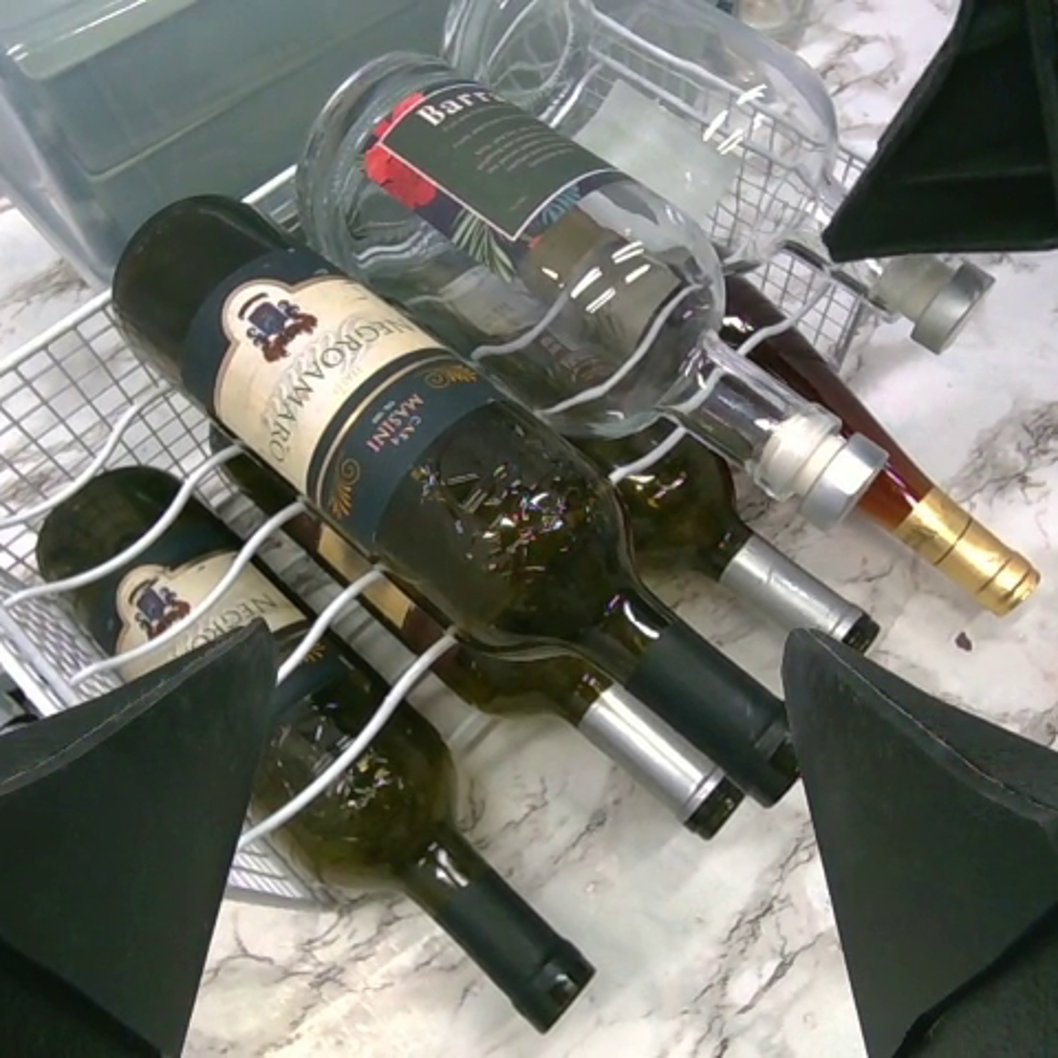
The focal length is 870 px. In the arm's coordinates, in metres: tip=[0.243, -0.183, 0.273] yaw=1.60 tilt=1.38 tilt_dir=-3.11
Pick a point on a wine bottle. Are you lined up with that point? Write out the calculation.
Wine bottle: at (904, 501)
Spot straight below the gripper: (557, 873)
Error right in the image ≈ 0.164 m
Error up in the image ≈ 0.155 m
Image right, in the arm's axes = (cos(yaw), sin(yaw)) = (cos(1.60), sin(1.60)) = (-0.029, 1.000)
Image up, in the arm's axes = (-sin(yaw), cos(yaw)) = (-1.000, -0.029)
Move = error right × image right + error up × image up = 0.164 × (-0.029, 1.000) + 0.155 × (-1.000, -0.029) = (-0.160, 0.160) m
Target = tip + move = (0.243, -0.183) + (-0.160, 0.160) = (0.083, -0.023) m
Distance to move = √((-0.160)² + 0.160²) = 0.226 m
Lined up (within 0.02 m)? 0.226 ≥ 0.02, so no
